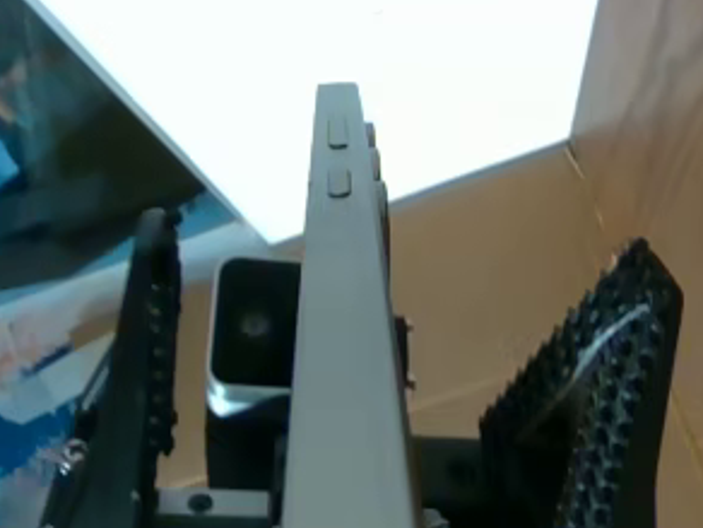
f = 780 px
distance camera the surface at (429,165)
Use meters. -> 0.803 m
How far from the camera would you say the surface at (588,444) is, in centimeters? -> 12.9 cm
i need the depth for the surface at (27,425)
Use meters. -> 0.869 m
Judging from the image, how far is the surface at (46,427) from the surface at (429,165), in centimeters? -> 51.3 cm
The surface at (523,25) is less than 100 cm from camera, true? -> Yep
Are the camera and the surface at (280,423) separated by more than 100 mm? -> Yep
